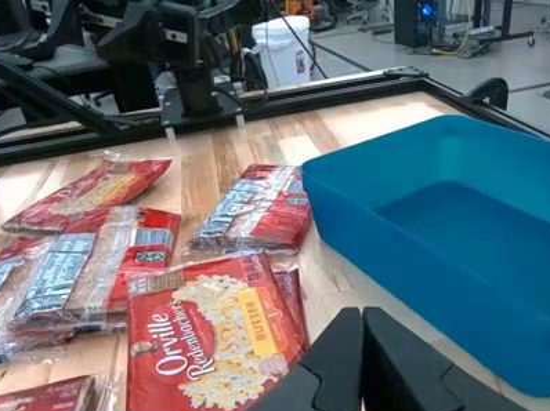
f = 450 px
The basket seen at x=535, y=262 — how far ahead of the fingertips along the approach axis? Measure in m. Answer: 0.22 m
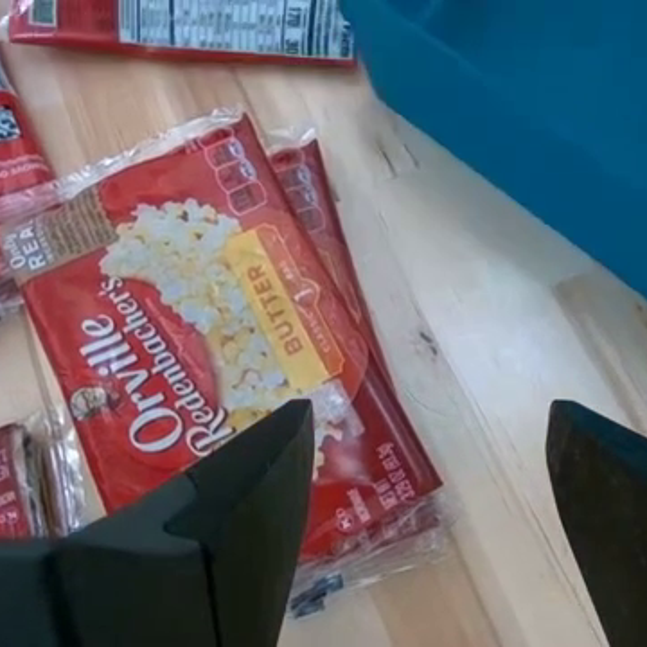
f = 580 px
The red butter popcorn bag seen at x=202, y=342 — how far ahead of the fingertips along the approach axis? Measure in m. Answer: 0.09 m
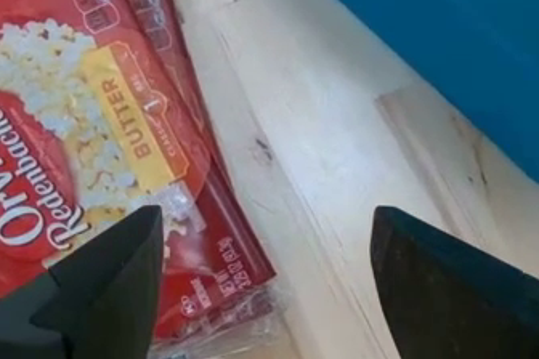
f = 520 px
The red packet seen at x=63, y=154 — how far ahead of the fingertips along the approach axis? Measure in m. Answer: 0.09 m
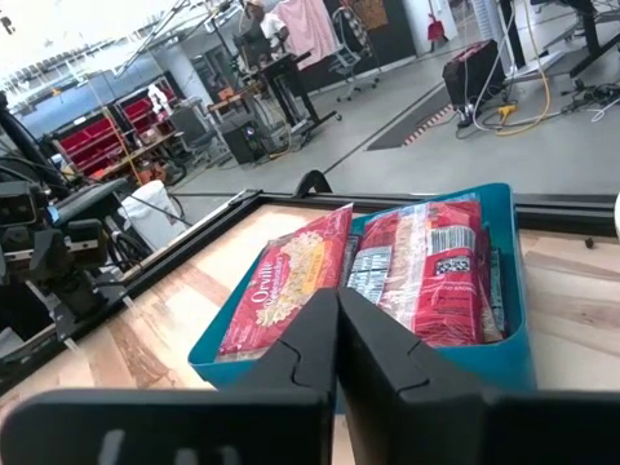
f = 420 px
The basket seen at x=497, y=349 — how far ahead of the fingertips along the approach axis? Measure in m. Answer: 0.09 m
